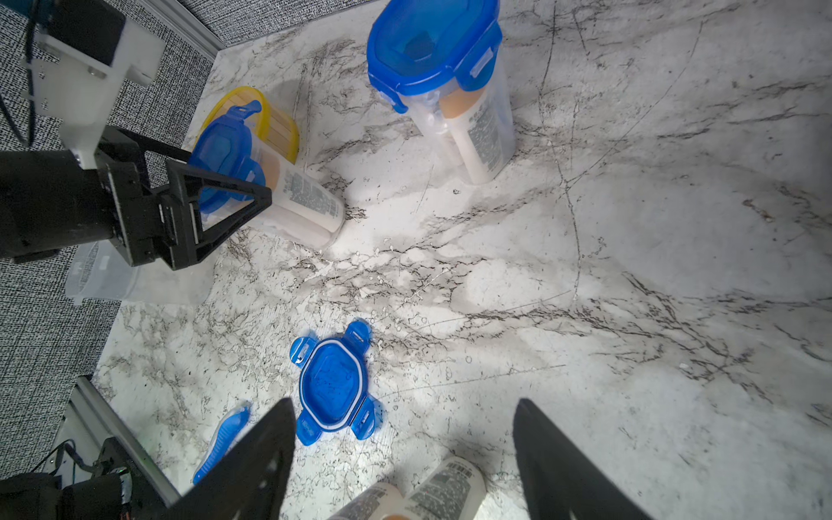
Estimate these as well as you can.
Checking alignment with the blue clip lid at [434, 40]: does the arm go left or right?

Right.

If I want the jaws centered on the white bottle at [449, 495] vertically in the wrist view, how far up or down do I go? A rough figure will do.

Down: 128 mm.

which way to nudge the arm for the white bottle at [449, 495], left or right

Right.

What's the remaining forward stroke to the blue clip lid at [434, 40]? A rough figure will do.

153 mm.

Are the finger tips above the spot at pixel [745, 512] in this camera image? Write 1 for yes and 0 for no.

1.

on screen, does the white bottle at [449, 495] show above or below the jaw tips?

Below.

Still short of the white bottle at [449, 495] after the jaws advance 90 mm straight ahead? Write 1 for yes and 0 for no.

0

